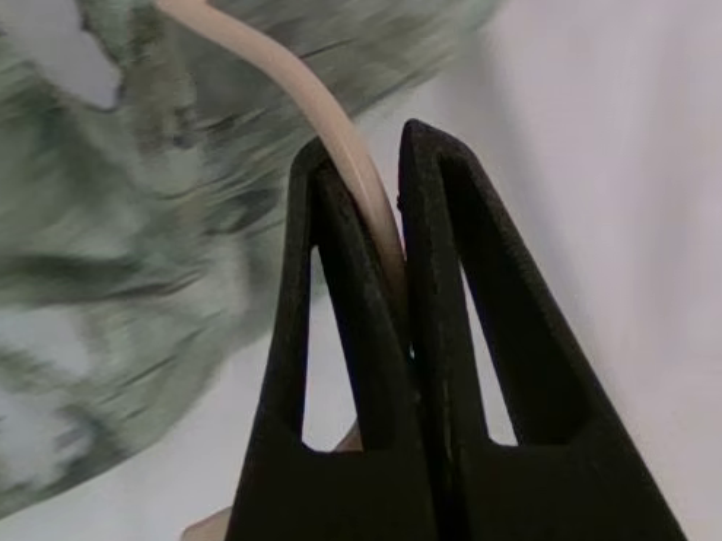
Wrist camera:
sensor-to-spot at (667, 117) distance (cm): 31.1
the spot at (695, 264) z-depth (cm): 32.5
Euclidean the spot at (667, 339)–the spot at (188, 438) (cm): 16.9
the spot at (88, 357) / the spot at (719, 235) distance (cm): 21.1
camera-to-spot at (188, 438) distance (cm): 33.4
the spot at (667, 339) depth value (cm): 33.2
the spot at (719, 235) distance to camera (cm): 32.3
